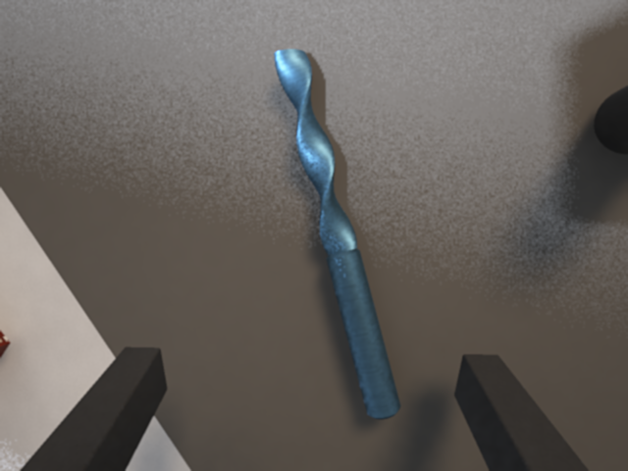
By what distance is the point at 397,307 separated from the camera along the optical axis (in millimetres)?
112

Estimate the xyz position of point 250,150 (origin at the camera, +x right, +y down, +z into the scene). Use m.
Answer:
(-0.022, -0.029, 0.121)

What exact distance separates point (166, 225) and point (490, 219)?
112mm

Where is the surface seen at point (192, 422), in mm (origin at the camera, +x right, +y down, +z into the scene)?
(-47, 73, 137)

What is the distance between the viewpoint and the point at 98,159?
0.139 metres

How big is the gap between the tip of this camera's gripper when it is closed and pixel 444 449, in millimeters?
56

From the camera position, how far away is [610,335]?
0.097 metres

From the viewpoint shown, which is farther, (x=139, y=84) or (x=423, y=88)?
(x=139, y=84)

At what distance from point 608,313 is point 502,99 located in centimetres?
6.6

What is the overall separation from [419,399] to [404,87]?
98 mm

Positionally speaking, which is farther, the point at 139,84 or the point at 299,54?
the point at 139,84

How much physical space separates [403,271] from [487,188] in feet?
0.113

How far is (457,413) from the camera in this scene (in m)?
0.109

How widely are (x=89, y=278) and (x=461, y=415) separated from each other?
0.488ft

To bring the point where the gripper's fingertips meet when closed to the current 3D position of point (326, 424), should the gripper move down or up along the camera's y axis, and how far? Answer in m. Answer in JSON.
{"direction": "down", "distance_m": 0.029}

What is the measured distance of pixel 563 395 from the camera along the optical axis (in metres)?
0.101

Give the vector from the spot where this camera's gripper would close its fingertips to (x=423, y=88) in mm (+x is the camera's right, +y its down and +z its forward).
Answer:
(33, -80, 11)

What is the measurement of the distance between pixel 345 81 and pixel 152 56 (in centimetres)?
7.4

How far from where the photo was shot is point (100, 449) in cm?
6.6

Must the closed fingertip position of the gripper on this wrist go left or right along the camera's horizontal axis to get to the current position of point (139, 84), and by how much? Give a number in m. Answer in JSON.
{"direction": "left", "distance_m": 0.064}

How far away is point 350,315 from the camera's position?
105 millimetres

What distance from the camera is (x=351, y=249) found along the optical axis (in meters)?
0.106

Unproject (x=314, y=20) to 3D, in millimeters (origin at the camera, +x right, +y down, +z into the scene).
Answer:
(0, -69, 112)

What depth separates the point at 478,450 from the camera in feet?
0.357
